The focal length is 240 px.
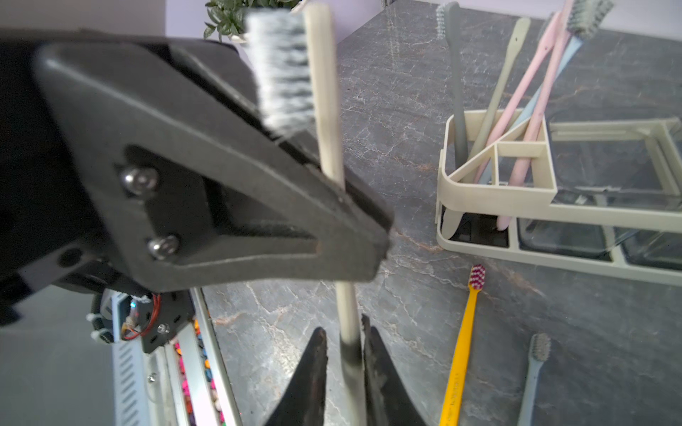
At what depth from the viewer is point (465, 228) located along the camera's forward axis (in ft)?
0.86

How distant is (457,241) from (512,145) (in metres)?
0.11

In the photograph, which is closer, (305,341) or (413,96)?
(305,341)

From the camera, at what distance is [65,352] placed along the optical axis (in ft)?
1.13

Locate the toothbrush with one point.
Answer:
[330,147]

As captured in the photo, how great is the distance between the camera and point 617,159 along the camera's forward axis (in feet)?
0.88

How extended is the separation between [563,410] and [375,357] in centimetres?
21.9

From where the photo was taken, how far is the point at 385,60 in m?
0.50

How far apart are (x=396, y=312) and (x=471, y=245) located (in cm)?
10.2

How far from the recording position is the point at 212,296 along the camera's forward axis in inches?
12.99

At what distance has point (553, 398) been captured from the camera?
19.1 centimetres

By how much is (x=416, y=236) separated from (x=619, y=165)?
232 millimetres

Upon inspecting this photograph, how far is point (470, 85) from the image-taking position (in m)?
0.39

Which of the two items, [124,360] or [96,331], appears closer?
[124,360]

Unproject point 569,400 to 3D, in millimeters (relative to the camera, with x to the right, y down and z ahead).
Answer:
(179, 143, 188)

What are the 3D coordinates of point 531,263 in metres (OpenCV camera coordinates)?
(0.189, 0.053, 0.240)

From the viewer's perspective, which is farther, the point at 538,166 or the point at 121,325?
the point at 121,325

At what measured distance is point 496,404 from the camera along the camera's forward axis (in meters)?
0.20
